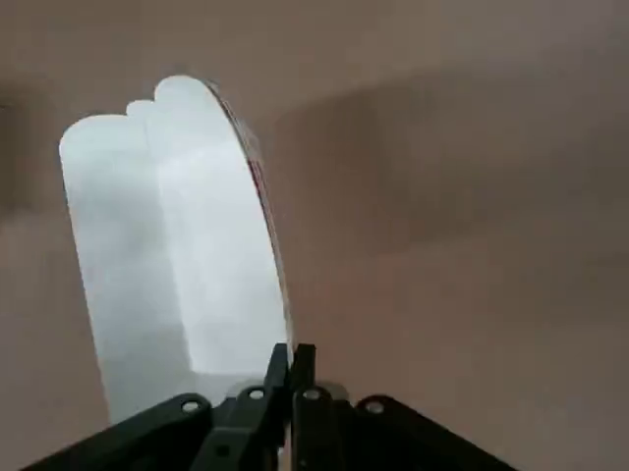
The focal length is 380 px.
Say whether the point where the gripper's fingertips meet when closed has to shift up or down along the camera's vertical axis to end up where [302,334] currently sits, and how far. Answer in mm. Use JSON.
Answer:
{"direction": "down", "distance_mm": 52}

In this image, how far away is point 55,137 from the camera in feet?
1.22

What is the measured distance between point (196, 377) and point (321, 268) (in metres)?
0.21

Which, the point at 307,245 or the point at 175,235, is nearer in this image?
the point at 175,235

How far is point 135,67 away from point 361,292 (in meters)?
0.30

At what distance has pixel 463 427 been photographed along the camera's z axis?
44.3 cm

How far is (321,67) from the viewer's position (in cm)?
33.3

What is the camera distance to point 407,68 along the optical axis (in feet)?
1.07

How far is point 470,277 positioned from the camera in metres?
0.39

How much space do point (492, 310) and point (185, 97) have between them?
35.8 cm

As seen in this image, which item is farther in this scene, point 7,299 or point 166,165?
point 7,299

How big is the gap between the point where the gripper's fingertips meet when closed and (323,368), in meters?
0.29

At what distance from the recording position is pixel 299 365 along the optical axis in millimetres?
131

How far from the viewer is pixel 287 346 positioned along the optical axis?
14.5 cm

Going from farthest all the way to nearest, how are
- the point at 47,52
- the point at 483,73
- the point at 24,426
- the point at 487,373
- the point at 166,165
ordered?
1. the point at 24,426
2. the point at 487,373
3. the point at 47,52
4. the point at 483,73
5. the point at 166,165

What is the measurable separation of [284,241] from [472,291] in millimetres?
199

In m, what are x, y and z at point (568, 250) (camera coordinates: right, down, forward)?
(0.245, 0.010, 0.368)

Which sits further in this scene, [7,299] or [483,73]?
[7,299]

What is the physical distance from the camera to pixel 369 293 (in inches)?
15.69

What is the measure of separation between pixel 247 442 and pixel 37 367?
0.51 m

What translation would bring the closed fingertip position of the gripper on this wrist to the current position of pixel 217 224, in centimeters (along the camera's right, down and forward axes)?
(-3.8, -5.8, 2.3)

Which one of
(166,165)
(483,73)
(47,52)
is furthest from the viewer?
(47,52)

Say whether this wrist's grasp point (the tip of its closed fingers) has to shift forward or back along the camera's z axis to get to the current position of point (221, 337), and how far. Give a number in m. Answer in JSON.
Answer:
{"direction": "forward", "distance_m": 0.032}

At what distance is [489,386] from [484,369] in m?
0.02

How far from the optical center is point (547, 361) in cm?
40.8

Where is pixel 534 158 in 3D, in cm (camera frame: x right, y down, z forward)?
(19.8, -7.5, 34.3)

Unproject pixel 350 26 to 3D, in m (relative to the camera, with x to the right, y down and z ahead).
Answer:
(0.029, -0.182, 0.321)
